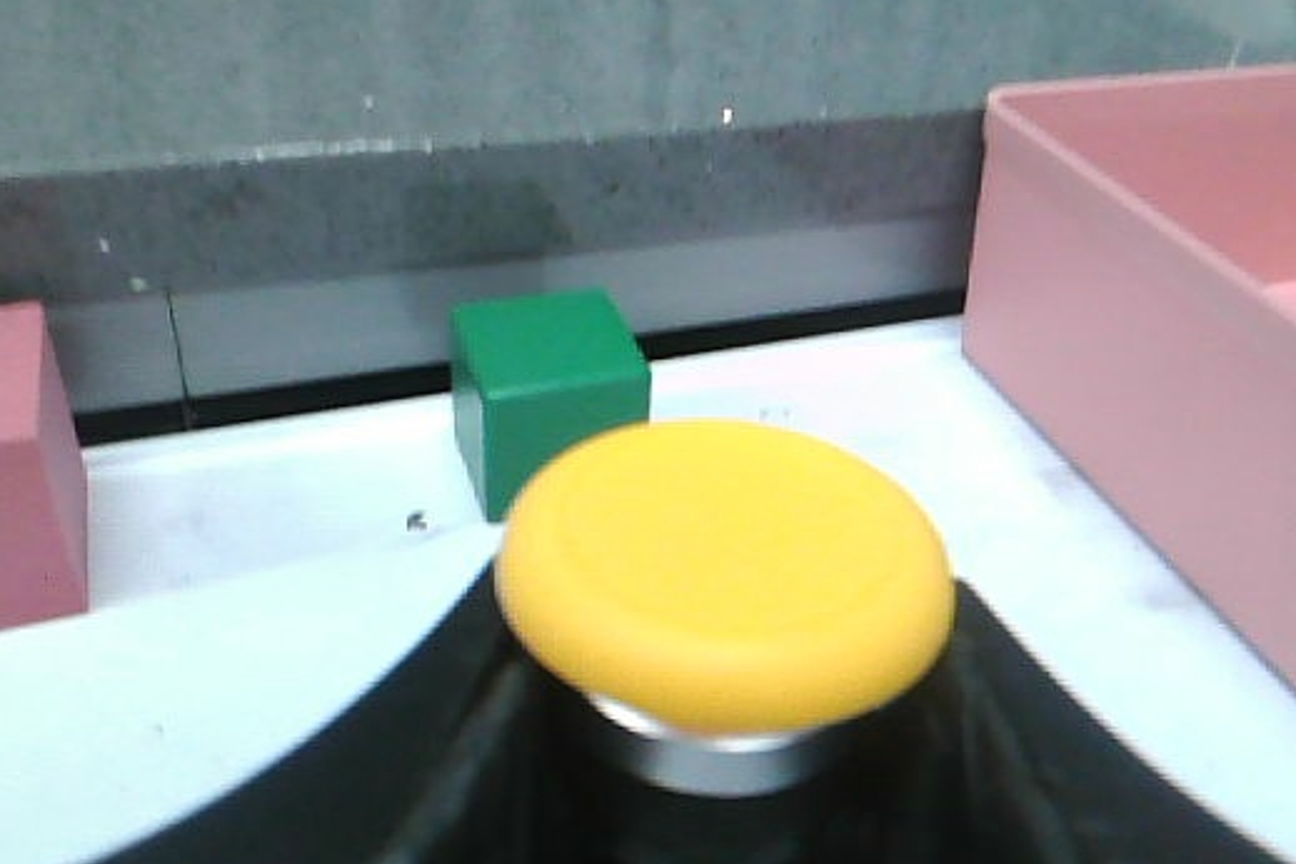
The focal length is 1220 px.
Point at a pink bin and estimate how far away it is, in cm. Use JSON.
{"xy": [1252, 293], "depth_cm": 31.1}
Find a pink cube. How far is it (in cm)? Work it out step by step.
Position in the image: (16, 518)
Edge pixels: (13, 305), (13, 623)
Apparent size = 623 - 305 = 318 px
Physical size ~ 8.1 cm
Depth = focal length * physical size / apparent size = 1220 * 8.1 / 318 = 31.1 cm
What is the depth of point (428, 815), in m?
0.074
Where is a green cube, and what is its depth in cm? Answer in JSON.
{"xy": [548, 368], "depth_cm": 34.2}
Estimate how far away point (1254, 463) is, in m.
0.321
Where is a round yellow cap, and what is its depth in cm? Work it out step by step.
Position in the image: (720, 575)
Edge pixels: (495, 578), (950, 578)
Apparent size = 950 - 495 = 455 px
Physical size ~ 3.8 cm
Depth = focal length * physical size / apparent size = 1220 * 3.8 / 455 = 10.2 cm
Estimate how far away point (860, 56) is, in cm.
44.2
